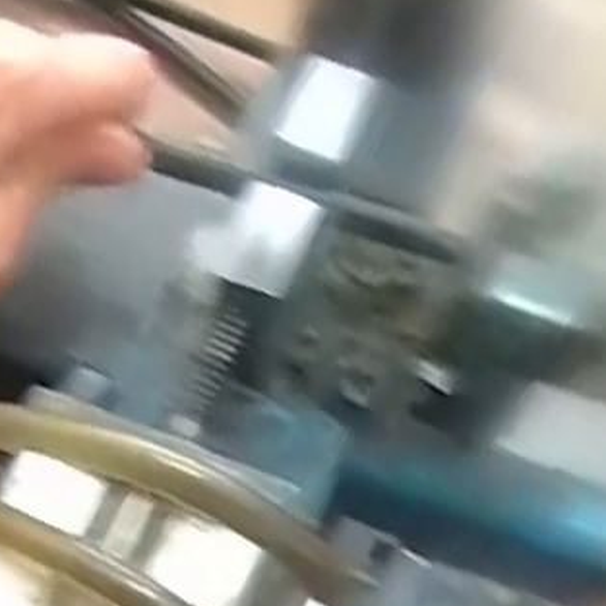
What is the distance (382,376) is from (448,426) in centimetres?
2.3

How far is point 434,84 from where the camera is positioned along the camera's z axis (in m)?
0.38

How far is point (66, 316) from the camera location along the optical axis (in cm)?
33.0

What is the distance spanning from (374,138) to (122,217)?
0.09 metres

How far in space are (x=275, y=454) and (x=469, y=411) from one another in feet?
0.21

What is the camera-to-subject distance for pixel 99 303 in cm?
33.2

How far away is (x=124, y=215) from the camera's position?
1.084 ft

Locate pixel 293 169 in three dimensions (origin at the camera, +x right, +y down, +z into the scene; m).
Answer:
(-0.002, -0.031, 0.302)

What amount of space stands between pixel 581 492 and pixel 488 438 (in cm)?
3.0

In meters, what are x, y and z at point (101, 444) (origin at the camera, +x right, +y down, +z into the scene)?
(-0.036, 0.025, 0.223)

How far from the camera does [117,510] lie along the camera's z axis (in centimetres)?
23.8

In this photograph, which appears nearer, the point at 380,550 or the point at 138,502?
the point at 138,502

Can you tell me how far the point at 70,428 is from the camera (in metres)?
0.22

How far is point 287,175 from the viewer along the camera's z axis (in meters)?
0.30

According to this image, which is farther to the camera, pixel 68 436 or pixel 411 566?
pixel 411 566

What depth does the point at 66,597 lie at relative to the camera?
22.9 centimetres

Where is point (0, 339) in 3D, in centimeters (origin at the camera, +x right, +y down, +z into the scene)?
(-7.8, 0.9, 32.3)

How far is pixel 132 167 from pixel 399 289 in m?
0.09

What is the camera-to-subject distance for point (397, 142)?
38.6 centimetres

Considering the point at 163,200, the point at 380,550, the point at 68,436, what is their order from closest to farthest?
the point at 68,436, the point at 380,550, the point at 163,200

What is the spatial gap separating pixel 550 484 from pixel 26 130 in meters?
0.17

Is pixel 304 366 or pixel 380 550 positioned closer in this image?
pixel 380 550

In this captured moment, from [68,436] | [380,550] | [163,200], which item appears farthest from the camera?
[163,200]
